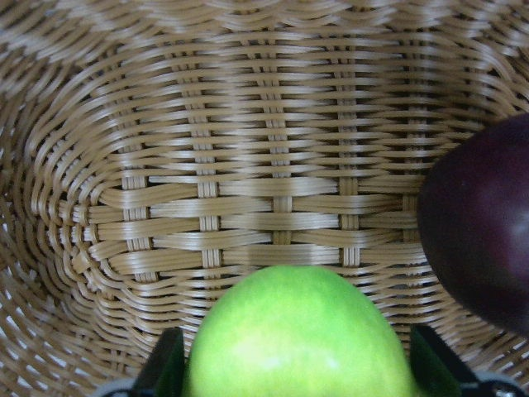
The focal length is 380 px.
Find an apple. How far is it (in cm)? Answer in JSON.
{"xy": [293, 331], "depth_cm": 12.7}
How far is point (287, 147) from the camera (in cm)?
17.5
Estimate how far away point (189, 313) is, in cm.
19.5
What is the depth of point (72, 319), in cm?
19.6
